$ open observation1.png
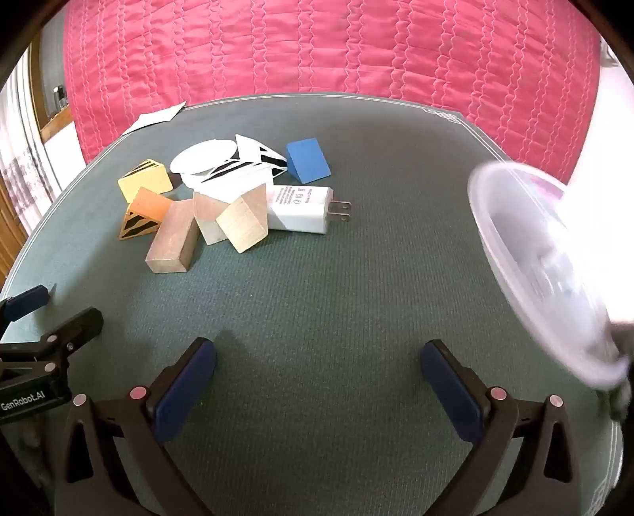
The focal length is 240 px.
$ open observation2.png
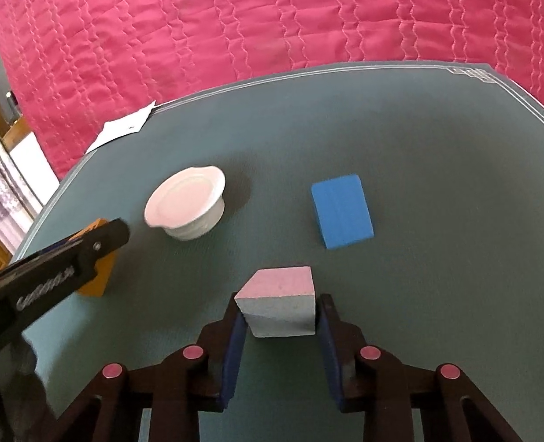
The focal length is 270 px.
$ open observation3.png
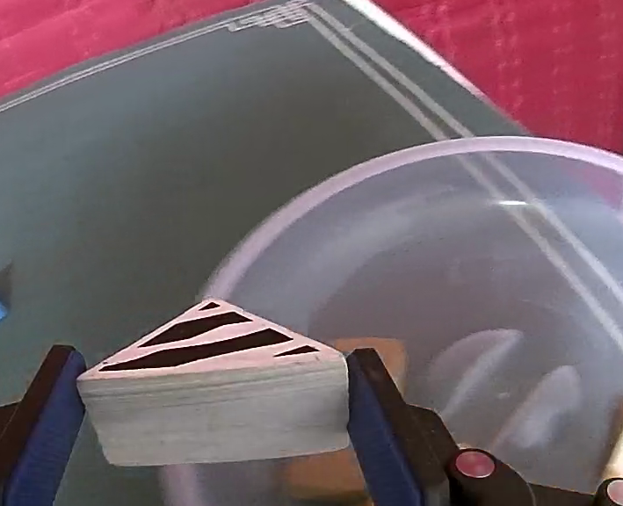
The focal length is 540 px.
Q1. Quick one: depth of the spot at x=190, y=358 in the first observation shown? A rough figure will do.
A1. 0.08 metres

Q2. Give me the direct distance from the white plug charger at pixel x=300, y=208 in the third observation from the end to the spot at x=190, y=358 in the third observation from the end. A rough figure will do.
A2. 0.10 metres

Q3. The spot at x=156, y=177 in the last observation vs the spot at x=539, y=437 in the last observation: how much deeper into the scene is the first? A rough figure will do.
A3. 0.17 metres

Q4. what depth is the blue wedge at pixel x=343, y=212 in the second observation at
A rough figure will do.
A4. 0.15 metres

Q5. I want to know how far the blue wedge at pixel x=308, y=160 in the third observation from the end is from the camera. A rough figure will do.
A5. 0.20 metres

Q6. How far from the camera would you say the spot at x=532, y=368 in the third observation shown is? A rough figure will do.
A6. 0.19 metres

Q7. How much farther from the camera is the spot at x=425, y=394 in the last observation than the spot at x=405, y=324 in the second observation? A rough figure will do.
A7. 0.08 metres

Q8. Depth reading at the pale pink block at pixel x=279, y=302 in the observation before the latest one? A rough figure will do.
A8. 0.11 metres

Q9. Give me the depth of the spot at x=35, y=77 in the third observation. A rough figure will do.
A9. 0.52 metres

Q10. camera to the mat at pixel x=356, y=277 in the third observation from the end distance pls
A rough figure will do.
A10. 0.14 metres

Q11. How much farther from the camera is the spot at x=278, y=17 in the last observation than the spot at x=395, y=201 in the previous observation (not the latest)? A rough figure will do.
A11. 0.33 metres

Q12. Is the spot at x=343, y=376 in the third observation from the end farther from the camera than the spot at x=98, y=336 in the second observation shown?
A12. no

